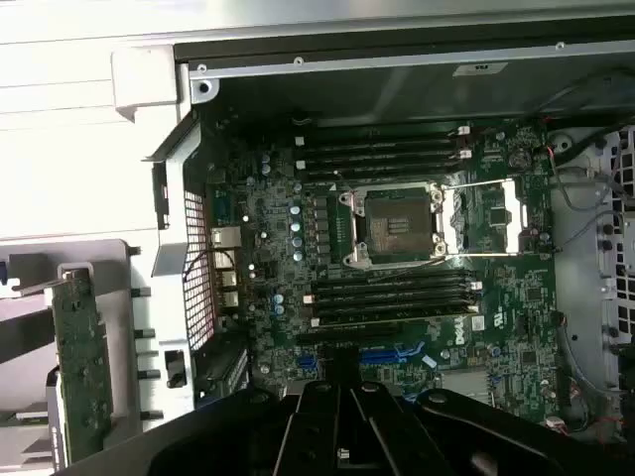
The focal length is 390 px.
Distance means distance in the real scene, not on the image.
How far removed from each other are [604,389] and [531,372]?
7.6cm

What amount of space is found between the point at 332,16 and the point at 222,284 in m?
0.262

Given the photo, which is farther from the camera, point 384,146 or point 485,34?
point 384,146

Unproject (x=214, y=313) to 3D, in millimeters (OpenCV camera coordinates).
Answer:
(-83, 58, 320)

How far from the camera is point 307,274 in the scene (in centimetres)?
35.2

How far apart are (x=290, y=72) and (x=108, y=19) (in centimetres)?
26.7

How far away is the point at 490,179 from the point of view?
0.353m

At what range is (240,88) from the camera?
9.68 inches

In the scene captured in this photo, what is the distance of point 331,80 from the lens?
0.249 m

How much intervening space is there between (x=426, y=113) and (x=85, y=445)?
0.390 m

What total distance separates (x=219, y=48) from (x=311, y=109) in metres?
0.117

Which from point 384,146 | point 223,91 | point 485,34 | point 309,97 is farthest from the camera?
point 384,146

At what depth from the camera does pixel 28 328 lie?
31.7 centimetres

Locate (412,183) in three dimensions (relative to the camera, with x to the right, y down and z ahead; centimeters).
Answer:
(8.6, -5.3, 35.1)

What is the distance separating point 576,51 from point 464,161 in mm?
147

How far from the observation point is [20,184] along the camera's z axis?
36.5 cm

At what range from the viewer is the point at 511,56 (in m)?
0.204

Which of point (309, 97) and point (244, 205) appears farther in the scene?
point (244, 205)

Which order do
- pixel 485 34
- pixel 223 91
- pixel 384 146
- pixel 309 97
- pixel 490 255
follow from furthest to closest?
pixel 384 146, pixel 490 255, pixel 309 97, pixel 223 91, pixel 485 34

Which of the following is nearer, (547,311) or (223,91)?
(223,91)

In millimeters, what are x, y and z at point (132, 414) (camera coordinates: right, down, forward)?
(-175, 163, 368)

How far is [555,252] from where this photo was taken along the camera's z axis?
1.179 feet

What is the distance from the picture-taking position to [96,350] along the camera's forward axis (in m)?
0.333
